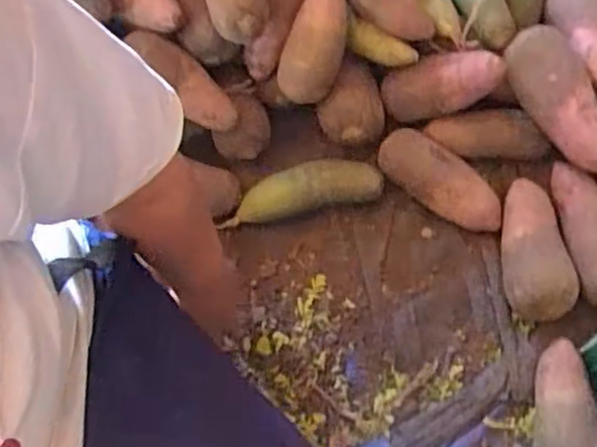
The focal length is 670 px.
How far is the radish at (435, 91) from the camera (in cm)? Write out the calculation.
Endpoints: (383, 102), (505, 65)
Physical size ≈ 15.9 cm
Size in the image = √((505 - 383)² + (102 - 65)²) = 127 px
Distance from the camera = focal length × physical size / size in the image = 670 × 15.9 / 127 = 83.9 cm
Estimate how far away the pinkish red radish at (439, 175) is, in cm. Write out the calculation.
Endpoints: (381, 143), (500, 227)
Physical size ≈ 18.0 cm
Size in the image = √((500 - 381)² + (227 - 143)²) = 146 px
Distance from the camera = focal length × physical size / size in the image = 670 × 18.0 / 146 = 82.6 cm
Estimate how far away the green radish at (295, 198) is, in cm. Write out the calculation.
Endpoints: (226, 221), (384, 188)
Physical size ≈ 20.2 cm
Size in the image = √((384 - 226)² + (221 - 188)²) = 161 px
Distance from the camera = focal length × physical size / size in the image = 670 × 20.2 / 161 = 84.1 cm
